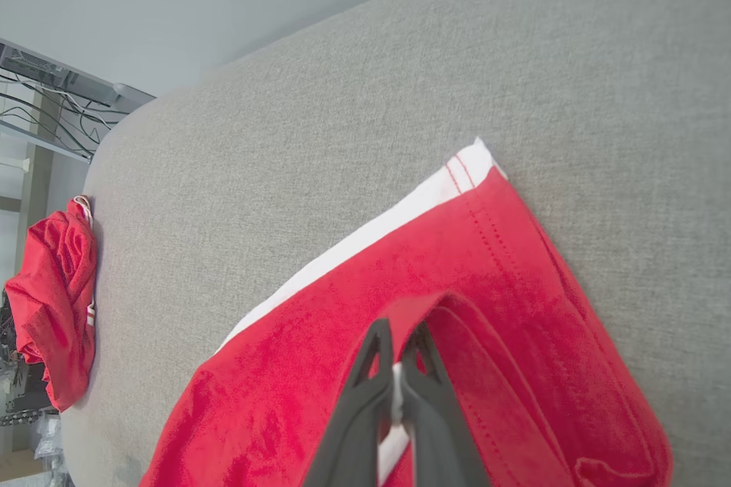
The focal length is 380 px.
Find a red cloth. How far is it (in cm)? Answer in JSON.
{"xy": [51, 287], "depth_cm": 35.8}
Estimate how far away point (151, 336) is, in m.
0.293
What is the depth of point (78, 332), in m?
0.366
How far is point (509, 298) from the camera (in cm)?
13.3
